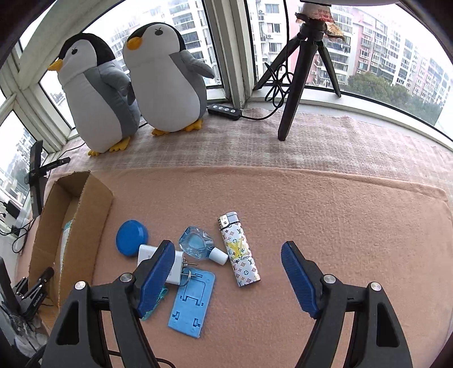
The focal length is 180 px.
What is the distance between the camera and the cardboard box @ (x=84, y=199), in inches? 7.1 inches
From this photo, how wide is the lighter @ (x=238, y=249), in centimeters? 2.3 centimeters
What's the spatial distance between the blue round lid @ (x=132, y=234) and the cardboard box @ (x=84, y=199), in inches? 3.5 inches
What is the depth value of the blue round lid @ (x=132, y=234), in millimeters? 198 millimeters
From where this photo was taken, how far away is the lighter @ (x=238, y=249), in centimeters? 17.3 centimeters
